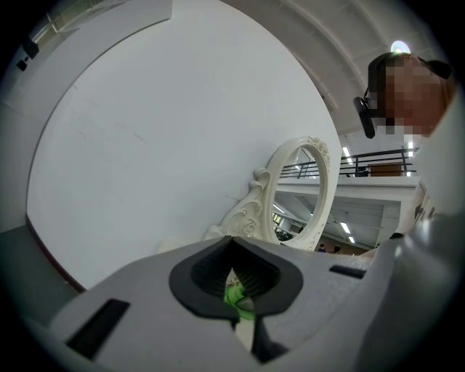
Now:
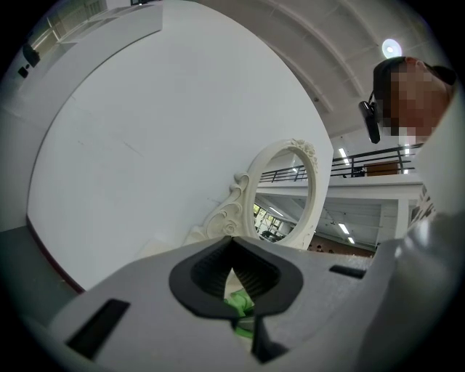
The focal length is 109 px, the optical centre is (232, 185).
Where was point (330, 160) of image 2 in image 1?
[339, 158]
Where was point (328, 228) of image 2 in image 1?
[329, 227]
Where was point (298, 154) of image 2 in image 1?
[312, 152]
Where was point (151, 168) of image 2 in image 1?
[165, 163]
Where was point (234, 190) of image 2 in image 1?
[254, 188]
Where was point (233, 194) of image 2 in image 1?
[253, 191]
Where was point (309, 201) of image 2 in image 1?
[321, 200]
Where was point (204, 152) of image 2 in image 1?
[223, 147]
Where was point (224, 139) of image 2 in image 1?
[243, 133]
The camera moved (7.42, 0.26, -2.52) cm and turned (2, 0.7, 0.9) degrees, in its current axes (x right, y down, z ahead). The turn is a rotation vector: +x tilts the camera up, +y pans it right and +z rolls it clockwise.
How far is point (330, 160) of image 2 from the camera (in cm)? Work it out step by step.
Same point in image 1: (339, 158)
Lens distortion: too large to triangulate
Estimated depth ≈ 86.0 cm
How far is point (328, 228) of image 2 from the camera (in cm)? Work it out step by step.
Same point in image 1: (329, 227)
Lens distortion: too large to triangulate
Estimated depth ≈ 439.9 cm
